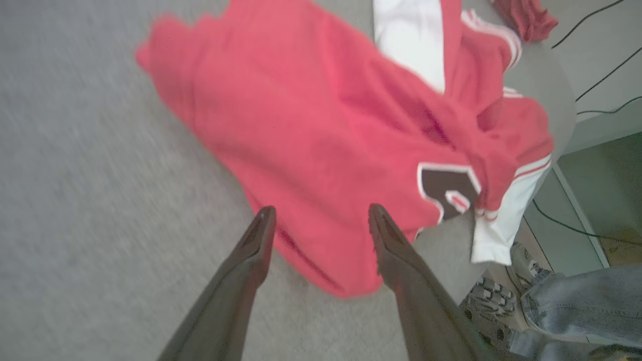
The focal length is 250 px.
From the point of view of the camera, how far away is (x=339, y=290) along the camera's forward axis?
0.140 m

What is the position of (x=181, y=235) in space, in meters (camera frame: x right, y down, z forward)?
(-0.070, 0.022, 0.122)

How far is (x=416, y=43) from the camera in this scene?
0.580 ft

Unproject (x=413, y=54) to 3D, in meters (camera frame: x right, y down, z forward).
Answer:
(0.067, -0.099, 0.175)

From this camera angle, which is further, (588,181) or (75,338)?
(588,181)

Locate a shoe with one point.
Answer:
(491, 301)

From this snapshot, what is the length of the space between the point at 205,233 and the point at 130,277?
37mm

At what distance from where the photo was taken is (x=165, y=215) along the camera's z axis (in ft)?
0.396

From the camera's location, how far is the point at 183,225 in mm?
123

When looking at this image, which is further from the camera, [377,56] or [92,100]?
[377,56]

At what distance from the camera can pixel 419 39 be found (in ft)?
0.582

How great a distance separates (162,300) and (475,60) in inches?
11.49

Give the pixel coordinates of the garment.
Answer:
[326,126]

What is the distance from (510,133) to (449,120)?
0.100 meters

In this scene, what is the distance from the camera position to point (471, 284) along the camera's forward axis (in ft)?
0.749

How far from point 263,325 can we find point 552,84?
54.5 cm

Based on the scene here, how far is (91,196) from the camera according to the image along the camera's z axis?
0.110 m

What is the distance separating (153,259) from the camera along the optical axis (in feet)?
0.378

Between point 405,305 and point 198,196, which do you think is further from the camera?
point 198,196
